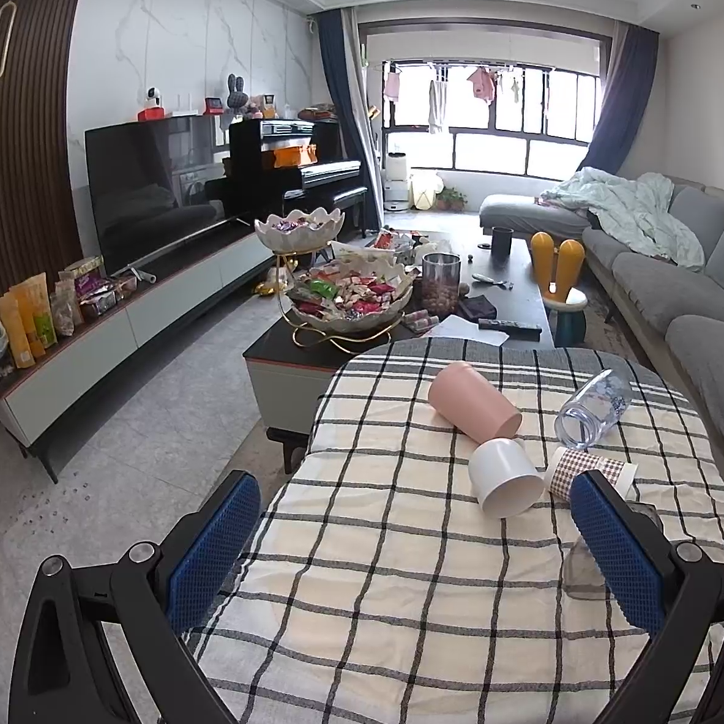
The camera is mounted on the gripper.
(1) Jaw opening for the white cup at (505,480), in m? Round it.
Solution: 0.06 metres
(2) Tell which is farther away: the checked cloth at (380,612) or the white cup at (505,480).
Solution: the white cup
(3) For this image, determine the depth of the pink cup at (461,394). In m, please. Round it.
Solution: 0.45 metres
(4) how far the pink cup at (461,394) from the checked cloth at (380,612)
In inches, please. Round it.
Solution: 10 inches
